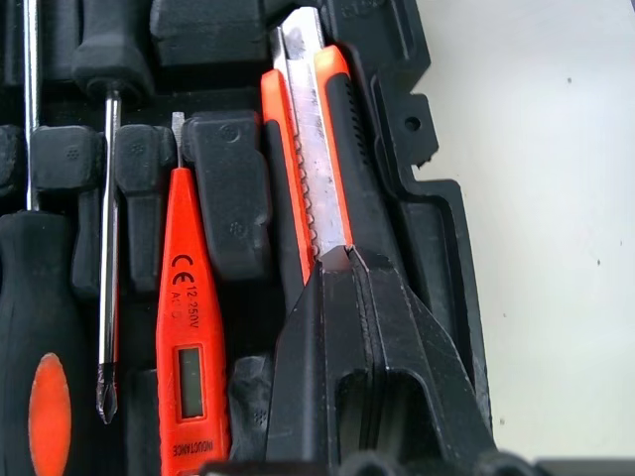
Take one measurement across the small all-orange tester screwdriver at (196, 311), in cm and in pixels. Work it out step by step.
Physical size ≈ 1.6 cm
Endpoints: (156, 313), (220, 310)
Size in the image = √((220 − 156)² + (313 − 310)²) = 64 px
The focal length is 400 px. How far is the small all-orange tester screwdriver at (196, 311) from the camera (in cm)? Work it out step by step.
Depth = focal length × physical size ÷ size in the image = 400 × 1.6 ÷ 64 = 10.0 cm
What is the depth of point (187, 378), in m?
0.100
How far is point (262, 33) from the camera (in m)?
0.127
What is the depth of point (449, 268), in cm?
10.8
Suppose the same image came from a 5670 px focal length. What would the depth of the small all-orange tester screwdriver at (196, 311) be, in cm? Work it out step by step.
Depth = focal length × physical size ÷ size in the image = 5670 × 1.6 ÷ 64 = 141.8 cm
